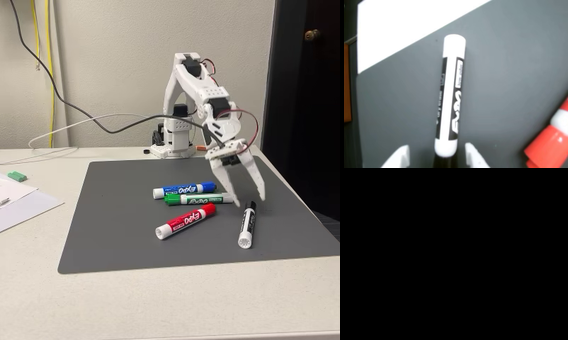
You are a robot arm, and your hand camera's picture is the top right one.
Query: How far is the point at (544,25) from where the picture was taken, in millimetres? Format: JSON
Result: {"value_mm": 98}
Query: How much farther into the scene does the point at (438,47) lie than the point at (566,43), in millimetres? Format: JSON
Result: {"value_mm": 39}
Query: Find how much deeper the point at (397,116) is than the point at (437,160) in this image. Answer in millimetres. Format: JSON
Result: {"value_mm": 47}
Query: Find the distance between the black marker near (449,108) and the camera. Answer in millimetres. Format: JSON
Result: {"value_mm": 92}
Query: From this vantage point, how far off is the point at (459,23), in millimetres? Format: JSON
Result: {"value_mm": 125}
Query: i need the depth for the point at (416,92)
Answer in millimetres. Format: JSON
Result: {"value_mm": 133}
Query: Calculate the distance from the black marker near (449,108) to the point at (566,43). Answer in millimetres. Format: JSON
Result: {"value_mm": 102}
